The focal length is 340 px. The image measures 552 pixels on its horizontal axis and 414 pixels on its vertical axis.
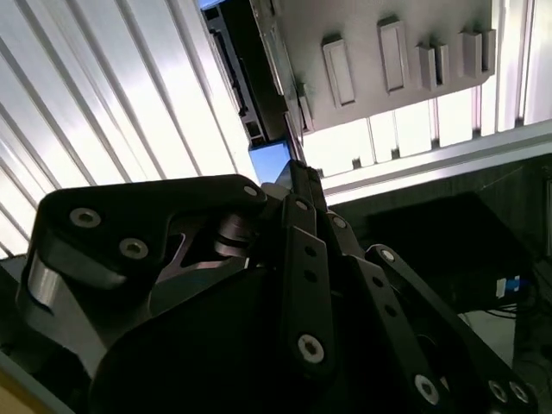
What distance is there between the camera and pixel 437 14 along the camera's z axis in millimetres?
272

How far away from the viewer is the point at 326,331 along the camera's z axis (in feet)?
0.230

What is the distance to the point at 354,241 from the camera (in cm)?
12.0

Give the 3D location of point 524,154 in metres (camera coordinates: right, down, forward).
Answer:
(0.253, -0.051, 0.342)

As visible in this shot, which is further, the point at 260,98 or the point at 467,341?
the point at 260,98

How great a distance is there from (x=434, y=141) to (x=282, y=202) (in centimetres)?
27.3

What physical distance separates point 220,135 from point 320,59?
0.119 metres

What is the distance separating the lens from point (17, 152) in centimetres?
35.0

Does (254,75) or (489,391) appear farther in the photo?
(254,75)

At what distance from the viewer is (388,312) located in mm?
86

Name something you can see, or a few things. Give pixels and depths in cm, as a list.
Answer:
- holder (388, 52): 28.1 cm
- counter (104, 112): 32.8 cm

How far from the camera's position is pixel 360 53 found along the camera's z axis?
0.287 meters

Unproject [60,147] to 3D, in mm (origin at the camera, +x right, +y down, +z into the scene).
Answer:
(-220, -59, 348)

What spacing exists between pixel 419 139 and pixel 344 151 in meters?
0.074

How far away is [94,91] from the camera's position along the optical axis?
1.041ft

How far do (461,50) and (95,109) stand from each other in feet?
1.091

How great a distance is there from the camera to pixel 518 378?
8.7 centimetres

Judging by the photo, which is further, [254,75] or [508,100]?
[508,100]
